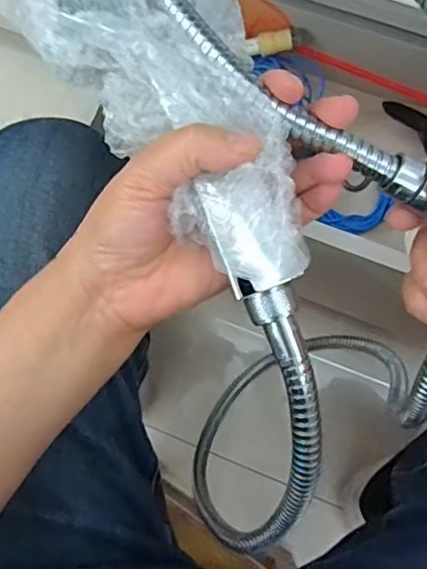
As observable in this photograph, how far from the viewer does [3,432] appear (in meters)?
0.282

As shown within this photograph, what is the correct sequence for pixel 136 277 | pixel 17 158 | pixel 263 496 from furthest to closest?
1. pixel 263 496
2. pixel 17 158
3. pixel 136 277

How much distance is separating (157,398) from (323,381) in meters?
0.226

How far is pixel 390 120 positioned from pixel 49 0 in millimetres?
584

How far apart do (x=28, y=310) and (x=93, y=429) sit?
13.5 centimetres

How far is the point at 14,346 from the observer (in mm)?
278

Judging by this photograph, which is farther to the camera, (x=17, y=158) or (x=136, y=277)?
(x=17, y=158)

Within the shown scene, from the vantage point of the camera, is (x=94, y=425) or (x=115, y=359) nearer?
(x=115, y=359)

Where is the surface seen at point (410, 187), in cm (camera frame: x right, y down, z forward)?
(8.4, -4.2, 25.7)

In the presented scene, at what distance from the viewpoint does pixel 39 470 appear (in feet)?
1.246

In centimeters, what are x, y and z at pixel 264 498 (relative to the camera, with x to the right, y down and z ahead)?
(6.8, 28.6, 83.7)

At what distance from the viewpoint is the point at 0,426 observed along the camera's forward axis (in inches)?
11.01

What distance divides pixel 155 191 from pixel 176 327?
0.603 m

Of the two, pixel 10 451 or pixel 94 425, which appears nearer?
pixel 10 451

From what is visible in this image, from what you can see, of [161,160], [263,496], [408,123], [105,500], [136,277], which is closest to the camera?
[161,160]

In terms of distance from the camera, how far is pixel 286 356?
266mm

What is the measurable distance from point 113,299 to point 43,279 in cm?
3.9

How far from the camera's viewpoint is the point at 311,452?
0.287 m

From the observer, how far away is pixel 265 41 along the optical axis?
72.3 centimetres

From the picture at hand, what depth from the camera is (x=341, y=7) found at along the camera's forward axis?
695 mm

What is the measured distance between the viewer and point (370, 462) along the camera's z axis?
77.9 cm

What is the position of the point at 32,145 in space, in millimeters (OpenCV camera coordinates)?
(-115, -88, 369)

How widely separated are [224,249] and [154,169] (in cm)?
4.5
